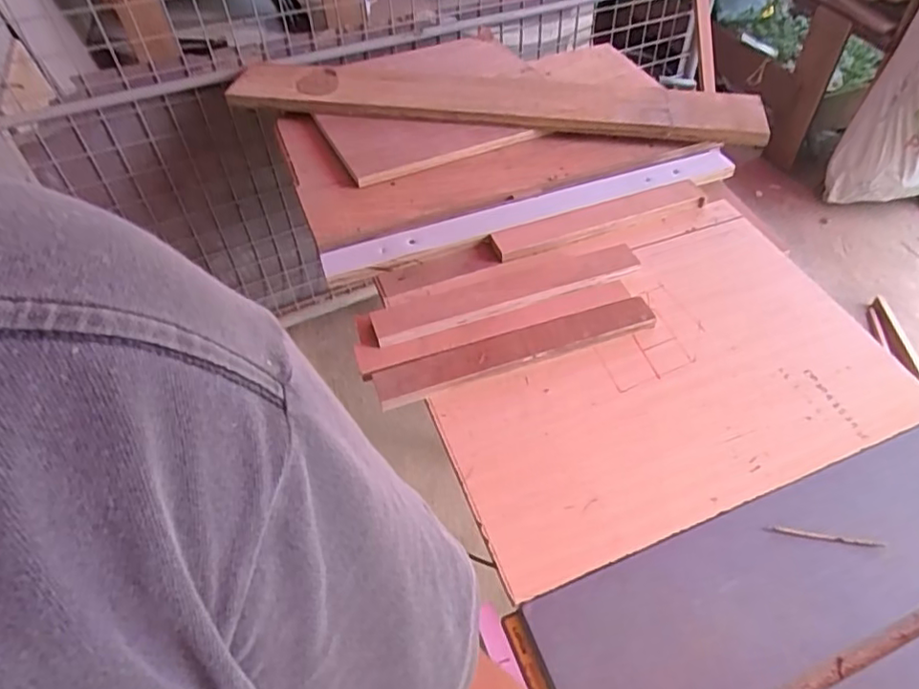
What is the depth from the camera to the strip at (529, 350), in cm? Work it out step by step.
Opposite edges: (376, 392), (649, 306)
True span across the line of sight ≈ 35.2 cm
Span in the image = √((649 - 376)² + (392 - 306)²) = 286 px
Focal length ≈ 620 px
Depth = focal length · true span / span in the image = 620 · 35.2 / 286 = 76.3 cm
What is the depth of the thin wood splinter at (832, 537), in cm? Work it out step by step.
Opposite edges: (764, 528), (885, 546)
True span across the line of sight ≈ 12.3 cm
Span in the image = √((885 - 764)² + (546 - 528)²) = 122 px
Depth = focal length · true span / span in the image = 620 · 12.3 / 122 = 62.5 cm
